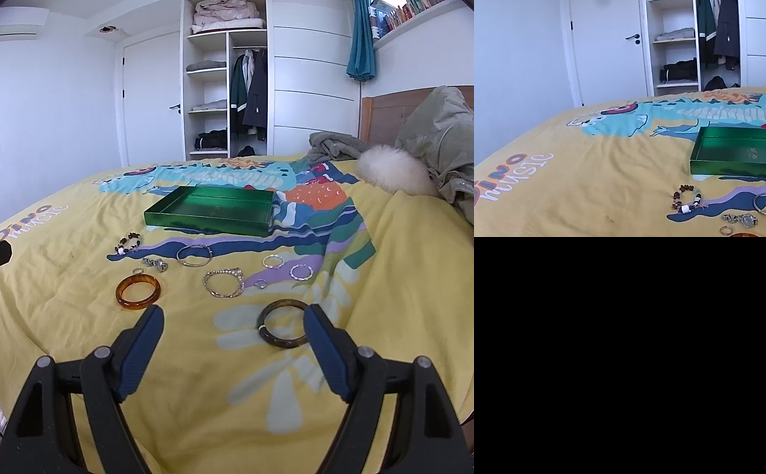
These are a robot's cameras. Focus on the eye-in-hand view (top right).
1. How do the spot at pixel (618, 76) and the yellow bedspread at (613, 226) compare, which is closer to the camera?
yellow bedspread at (613, 226)
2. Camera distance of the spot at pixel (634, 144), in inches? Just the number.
27.5
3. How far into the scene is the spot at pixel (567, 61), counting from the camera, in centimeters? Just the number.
277.8
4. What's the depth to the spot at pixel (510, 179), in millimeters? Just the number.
661
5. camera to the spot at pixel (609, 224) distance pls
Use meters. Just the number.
0.388
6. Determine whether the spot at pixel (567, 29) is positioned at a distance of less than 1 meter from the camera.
nope
